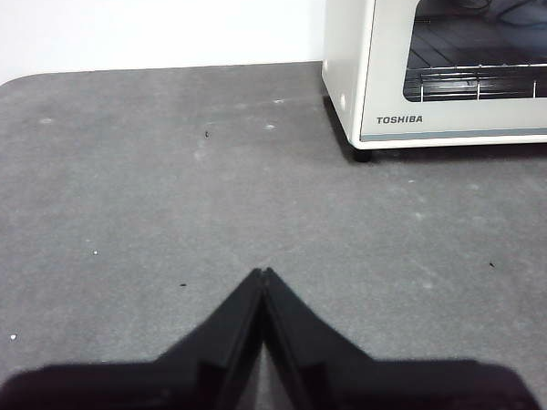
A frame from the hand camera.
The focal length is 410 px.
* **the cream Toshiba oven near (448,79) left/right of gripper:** right
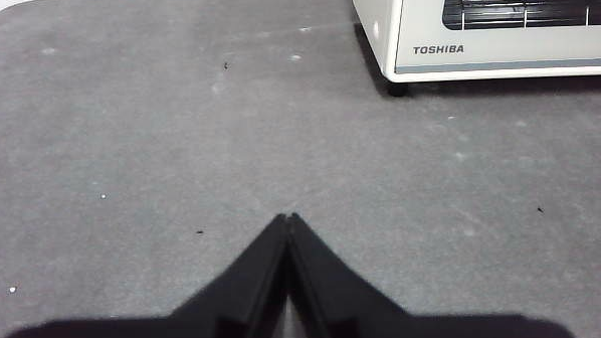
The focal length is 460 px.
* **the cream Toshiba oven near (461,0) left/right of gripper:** right
